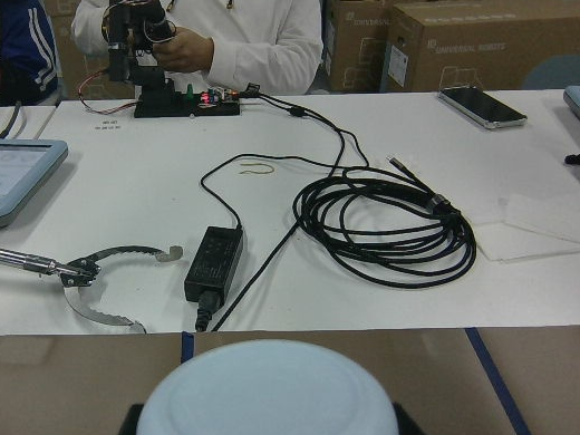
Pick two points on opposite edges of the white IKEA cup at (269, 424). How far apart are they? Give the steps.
Physical span ≈ 5.8 cm
Edge pixels: (138, 424), (396, 424)
Apparent span = 396 − 138 = 258 px
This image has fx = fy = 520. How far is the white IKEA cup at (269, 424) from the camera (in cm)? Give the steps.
Depth = focal length × physical span / apparent span = 520 × 5.8 / 258 = 11.7 cm
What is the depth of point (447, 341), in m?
0.428
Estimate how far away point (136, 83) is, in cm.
94.9
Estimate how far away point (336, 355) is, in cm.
13.3
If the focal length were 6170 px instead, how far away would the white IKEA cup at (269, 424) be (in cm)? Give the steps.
Depth = focal length × physical span / apparent span = 6170 × 5.8 / 258 = 138.7 cm
